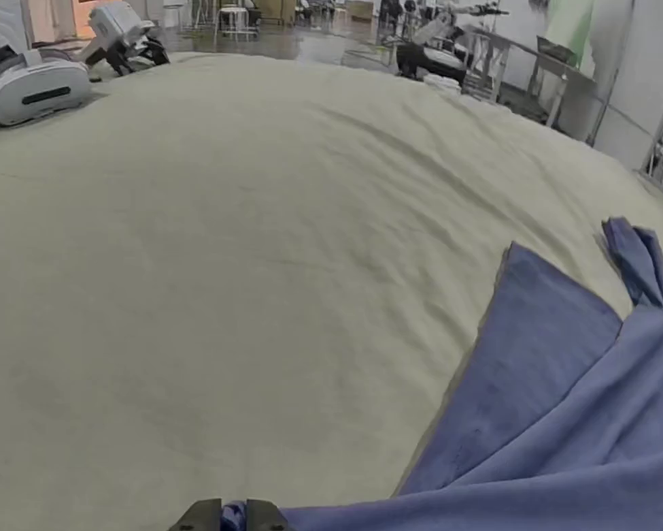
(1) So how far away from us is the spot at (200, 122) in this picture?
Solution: It's roughly 428 millimeters from the lens.
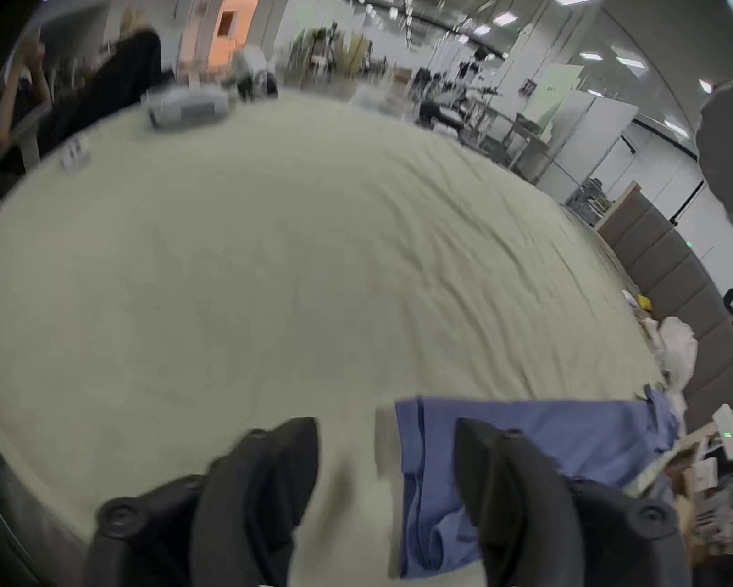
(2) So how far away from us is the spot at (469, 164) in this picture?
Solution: It's roughly 661 millimeters from the lens.
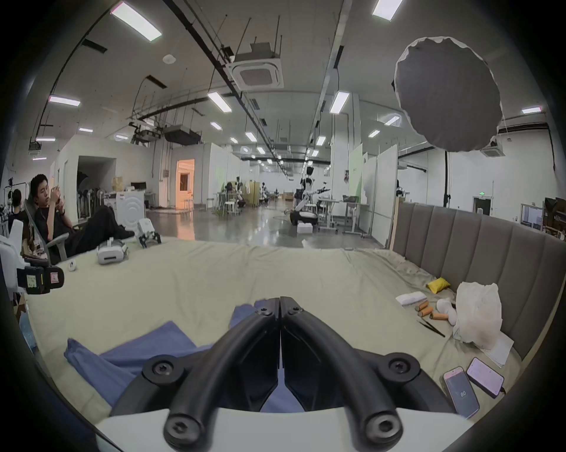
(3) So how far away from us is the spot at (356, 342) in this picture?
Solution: It's roughly 324 millimeters from the lens.
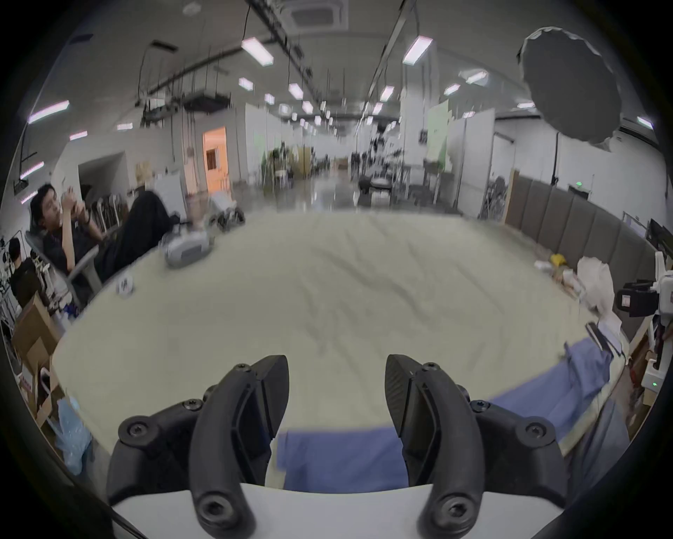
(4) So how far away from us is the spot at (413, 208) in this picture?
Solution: It's roughly 3250 millimeters from the lens.
